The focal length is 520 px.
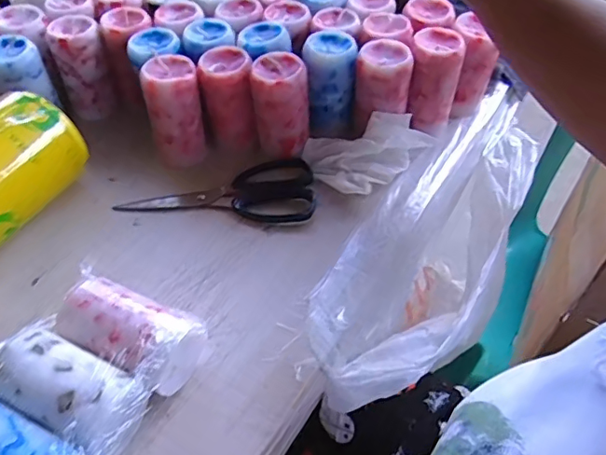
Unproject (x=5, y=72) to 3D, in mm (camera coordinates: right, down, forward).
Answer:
(-277, -145, 482)

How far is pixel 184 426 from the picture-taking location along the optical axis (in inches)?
13.70

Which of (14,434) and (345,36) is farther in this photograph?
(345,36)

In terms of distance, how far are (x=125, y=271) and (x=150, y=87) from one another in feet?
0.538

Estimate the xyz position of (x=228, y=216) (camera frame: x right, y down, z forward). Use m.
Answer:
(-0.067, -0.010, 0.468)

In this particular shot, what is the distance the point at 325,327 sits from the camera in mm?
397

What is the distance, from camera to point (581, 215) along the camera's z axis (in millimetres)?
569

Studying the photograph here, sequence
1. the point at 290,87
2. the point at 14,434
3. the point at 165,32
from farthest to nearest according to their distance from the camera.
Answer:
the point at 165,32 → the point at 290,87 → the point at 14,434

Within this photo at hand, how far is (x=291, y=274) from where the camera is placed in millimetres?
427

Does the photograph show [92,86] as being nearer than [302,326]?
No

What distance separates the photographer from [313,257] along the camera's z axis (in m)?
0.437

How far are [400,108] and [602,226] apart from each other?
0.224 m

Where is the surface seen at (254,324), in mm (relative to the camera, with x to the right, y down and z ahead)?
(-38, 75, 400)

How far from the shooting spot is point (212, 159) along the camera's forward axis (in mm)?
517

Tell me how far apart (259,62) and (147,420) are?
0.310 m

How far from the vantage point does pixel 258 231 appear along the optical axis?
458 mm

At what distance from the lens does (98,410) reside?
0.303 m

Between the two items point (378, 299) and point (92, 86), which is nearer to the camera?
point (378, 299)

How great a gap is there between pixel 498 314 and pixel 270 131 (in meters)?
0.506

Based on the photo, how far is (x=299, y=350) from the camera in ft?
1.265

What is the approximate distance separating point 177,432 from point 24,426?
0.092m

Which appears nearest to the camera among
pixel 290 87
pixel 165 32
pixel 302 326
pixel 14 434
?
pixel 14 434

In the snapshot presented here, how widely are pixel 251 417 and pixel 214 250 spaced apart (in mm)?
149
